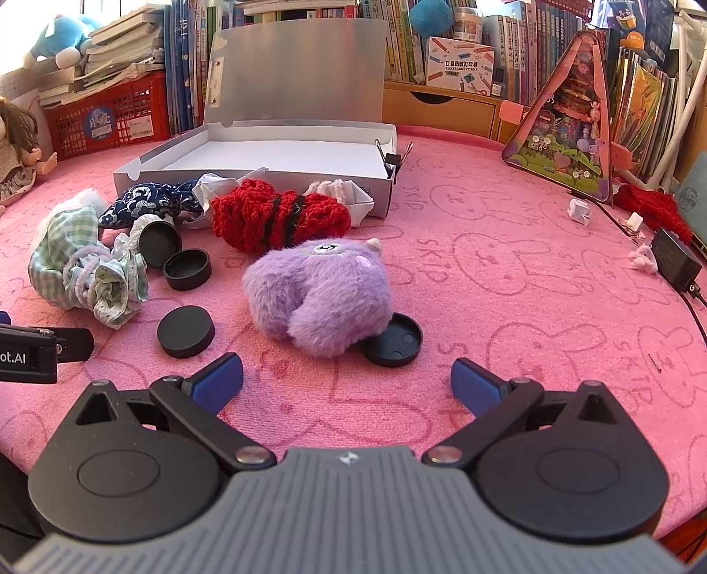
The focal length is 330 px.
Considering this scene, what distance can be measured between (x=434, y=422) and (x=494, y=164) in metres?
0.423

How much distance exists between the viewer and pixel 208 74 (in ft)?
1.546

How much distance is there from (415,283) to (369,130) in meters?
0.308

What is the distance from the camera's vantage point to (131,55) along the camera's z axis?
1.335ft

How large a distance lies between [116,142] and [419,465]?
0.772 m

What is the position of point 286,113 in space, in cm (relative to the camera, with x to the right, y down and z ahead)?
(-10.6, -28.3, 50.0)

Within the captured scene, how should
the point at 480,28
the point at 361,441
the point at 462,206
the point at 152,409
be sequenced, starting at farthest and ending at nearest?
the point at 480,28 → the point at 462,206 → the point at 361,441 → the point at 152,409

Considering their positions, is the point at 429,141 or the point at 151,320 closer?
the point at 151,320

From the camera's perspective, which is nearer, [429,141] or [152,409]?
[152,409]

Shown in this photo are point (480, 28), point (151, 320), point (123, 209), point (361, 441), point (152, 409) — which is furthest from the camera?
point (480, 28)

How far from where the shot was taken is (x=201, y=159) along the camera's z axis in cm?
39.2

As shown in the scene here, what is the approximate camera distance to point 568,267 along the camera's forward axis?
0.780 ft

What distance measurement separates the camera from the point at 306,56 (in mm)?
459

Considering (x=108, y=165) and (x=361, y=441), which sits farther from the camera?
(x=108, y=165)

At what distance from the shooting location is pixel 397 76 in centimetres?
53.3

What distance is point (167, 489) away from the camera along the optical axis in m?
0.042

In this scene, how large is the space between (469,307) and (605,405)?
0.133m

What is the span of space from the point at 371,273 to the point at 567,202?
351 mm

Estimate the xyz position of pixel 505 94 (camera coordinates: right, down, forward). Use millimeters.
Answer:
(283, -339, 478)

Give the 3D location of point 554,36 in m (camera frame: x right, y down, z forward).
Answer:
(0.394, -0.469, 0.405)

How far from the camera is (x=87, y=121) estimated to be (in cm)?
49.2

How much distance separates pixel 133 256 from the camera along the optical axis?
166 millimetres

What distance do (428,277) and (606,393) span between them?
0.508ft
